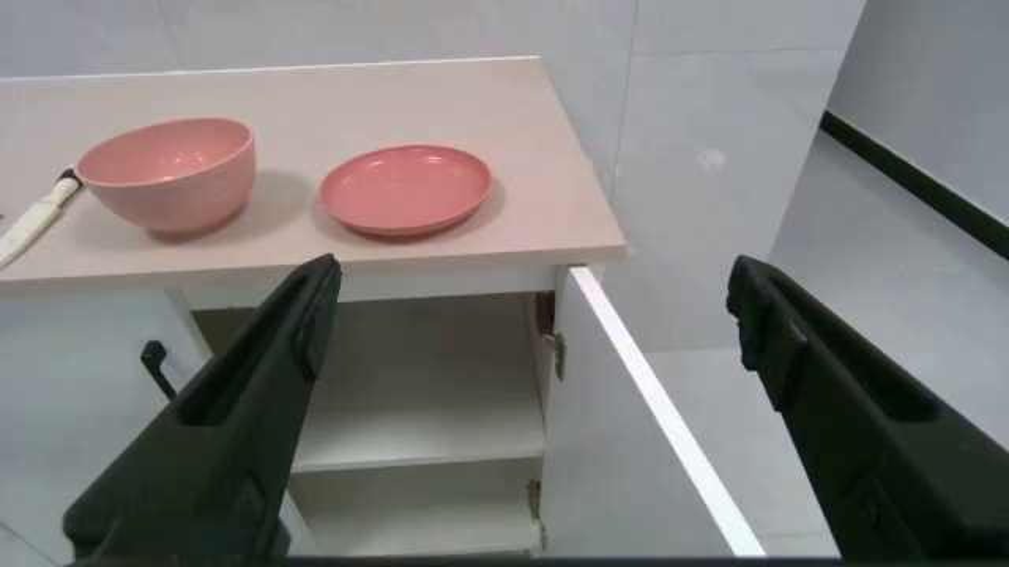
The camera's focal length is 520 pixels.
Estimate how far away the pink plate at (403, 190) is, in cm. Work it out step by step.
Physical size ≈ 16.6 cm
Edges: (320, 190), (489, 190)
Size in the image = 489 − 320 = 169 px
Distance from the camera = focal length × physical size ÷ size in the image = 520 × 16.6 ÷ 169 = 51.1 cm
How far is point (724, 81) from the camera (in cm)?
96.7
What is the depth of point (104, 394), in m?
0.555
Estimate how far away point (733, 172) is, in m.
1.100
